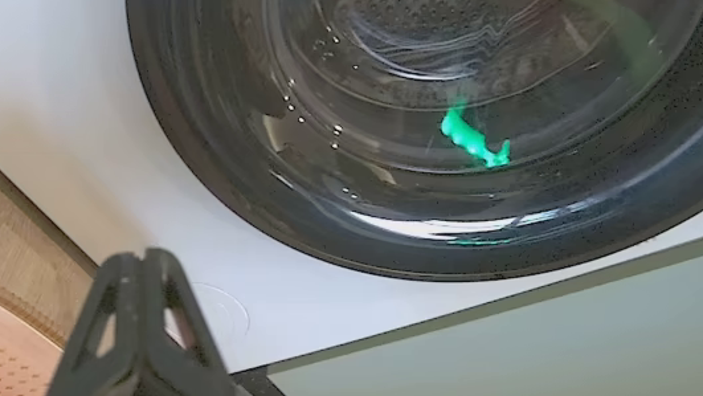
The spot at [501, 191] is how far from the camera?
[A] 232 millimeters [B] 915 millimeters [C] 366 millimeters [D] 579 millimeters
D
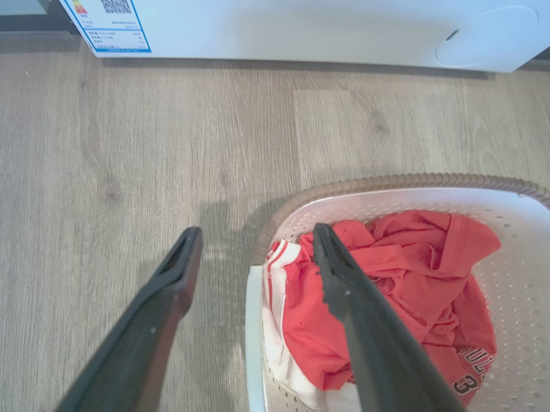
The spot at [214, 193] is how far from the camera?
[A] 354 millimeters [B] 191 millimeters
A
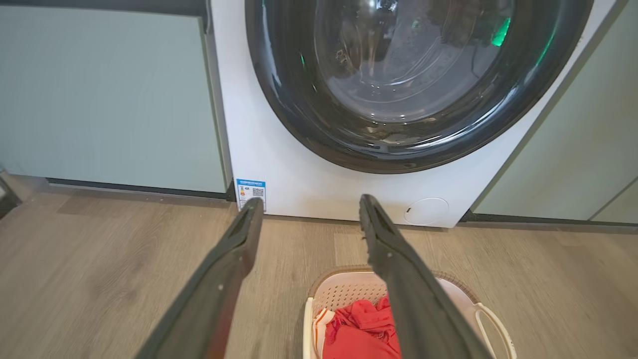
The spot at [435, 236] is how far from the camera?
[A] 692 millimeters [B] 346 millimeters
A
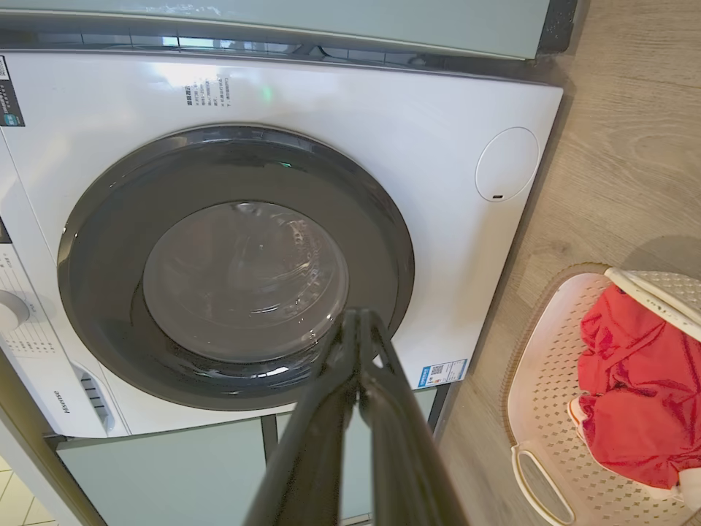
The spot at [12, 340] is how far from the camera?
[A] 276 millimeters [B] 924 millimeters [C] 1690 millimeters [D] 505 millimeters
D
